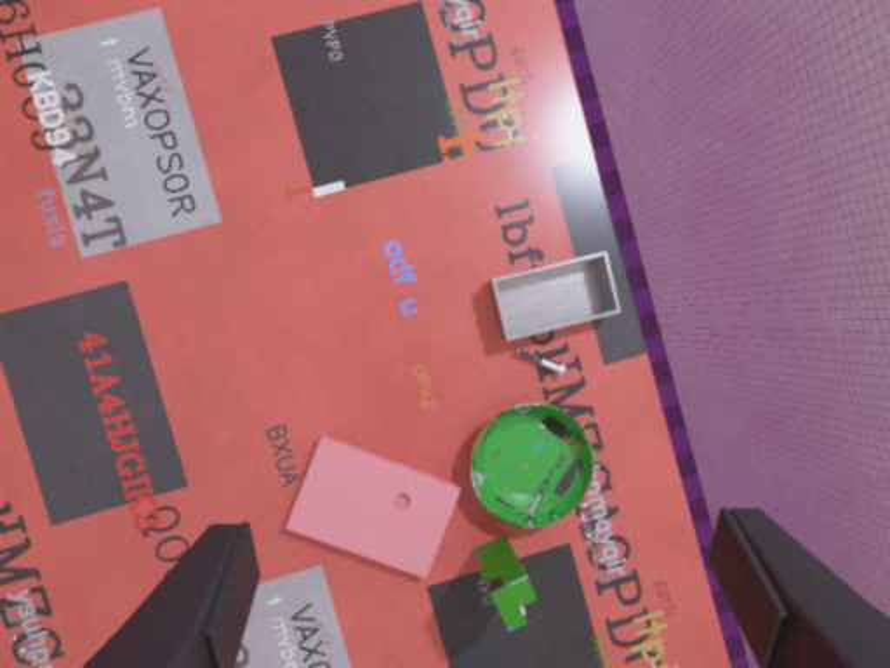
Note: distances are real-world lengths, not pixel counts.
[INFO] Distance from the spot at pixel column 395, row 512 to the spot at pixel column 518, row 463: 9.0 centimeters
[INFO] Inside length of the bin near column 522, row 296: 7.4 centimeters
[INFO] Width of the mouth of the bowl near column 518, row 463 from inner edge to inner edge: 8.0 centimeters
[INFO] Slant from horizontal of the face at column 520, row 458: 0°
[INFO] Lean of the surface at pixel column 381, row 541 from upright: 90°
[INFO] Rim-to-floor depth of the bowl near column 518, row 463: 2.0 centimeters
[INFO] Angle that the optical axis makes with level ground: 85°
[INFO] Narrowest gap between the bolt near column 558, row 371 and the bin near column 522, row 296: 0.8 centimeters
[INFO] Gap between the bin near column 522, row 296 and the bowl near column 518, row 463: 4.3 centimeters
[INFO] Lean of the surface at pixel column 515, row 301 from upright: 90°
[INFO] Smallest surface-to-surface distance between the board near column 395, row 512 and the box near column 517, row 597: 2.5 centimeters
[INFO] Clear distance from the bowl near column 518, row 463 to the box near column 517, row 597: 1.3 centimeters
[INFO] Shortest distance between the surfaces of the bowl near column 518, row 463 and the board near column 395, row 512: 1.0 centimeters
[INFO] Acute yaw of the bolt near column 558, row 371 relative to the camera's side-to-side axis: 24°
